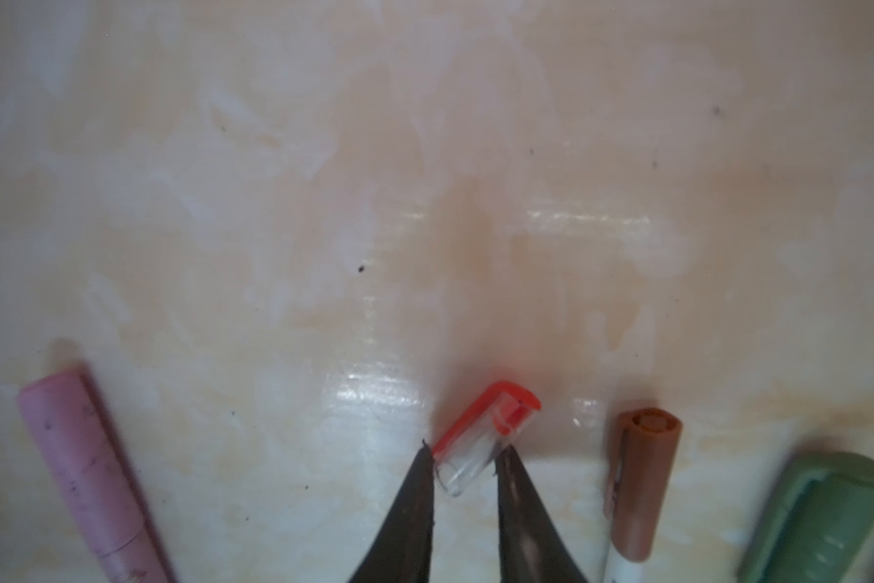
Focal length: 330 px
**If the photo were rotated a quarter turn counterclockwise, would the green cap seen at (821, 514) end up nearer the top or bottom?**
Top

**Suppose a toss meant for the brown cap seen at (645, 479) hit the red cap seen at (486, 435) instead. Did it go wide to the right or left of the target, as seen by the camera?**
Left

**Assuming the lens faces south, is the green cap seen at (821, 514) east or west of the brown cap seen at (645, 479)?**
West

